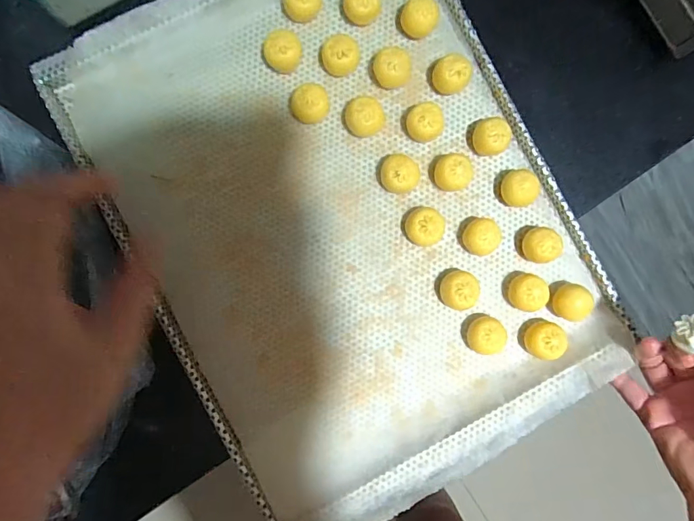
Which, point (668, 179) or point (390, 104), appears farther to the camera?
point (668, 179)

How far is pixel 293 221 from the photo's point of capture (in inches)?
13.07

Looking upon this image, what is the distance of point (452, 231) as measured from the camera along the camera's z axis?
1.117 ft

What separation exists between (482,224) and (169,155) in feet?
0.78

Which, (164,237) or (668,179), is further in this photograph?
(668,179)

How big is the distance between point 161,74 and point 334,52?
130mm

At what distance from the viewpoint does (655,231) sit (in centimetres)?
119.7

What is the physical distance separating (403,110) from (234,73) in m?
0.13

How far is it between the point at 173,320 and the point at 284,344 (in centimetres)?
8.3

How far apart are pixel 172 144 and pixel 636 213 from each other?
4.121 feet

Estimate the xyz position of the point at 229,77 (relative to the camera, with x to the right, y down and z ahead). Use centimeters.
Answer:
(-9.0, -14.0, 33.3)

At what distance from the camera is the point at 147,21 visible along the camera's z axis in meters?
0.32

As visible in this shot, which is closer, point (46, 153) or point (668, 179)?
point (46, 153)

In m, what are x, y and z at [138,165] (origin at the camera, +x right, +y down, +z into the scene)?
(-0.154, -0.071, 0.322)

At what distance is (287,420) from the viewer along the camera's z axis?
12.70 inches

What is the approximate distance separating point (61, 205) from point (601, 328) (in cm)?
40.1

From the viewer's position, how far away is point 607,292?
13.17 inches

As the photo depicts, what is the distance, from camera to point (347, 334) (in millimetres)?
332

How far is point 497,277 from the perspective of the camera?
34.1 cm

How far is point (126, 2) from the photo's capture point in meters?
0.32

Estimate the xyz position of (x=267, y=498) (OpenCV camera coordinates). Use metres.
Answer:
(-0.057, 0.171, 0.314)
